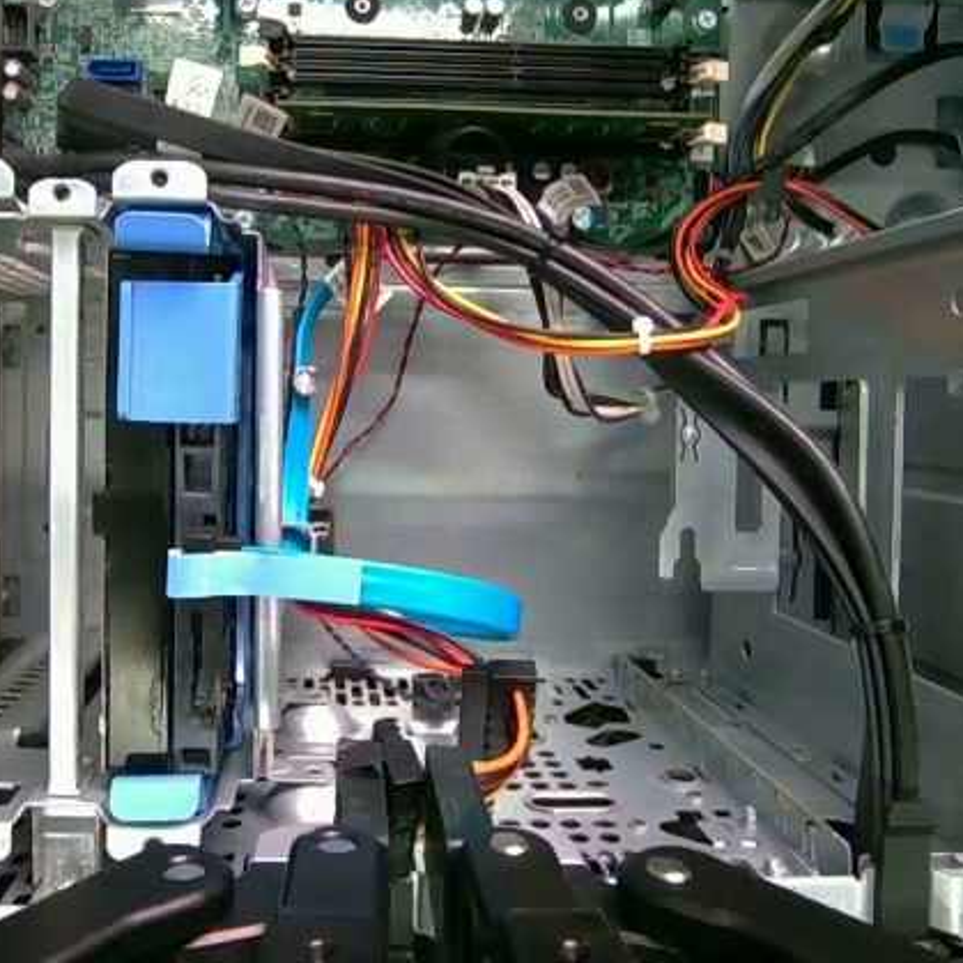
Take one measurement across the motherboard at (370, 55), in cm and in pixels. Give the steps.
Actual size ≈ 23.7 cm
Edge pixels: (3, 55), (720, 55)
Size in the image = 720 − 3 = 717 px
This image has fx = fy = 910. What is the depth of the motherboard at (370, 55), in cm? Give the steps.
Distance = focal length × actual size ÷ size in the image = 910 × 23.7 ÷ 717 = 30.1 cm
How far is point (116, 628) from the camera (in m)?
0.17
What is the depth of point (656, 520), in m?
0.33
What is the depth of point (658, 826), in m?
0.21
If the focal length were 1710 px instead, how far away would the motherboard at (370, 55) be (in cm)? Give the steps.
Distance = focal length × actual size ÷ size in the image = 1710 × 23.7 ÷ 717 = 56.5 cm
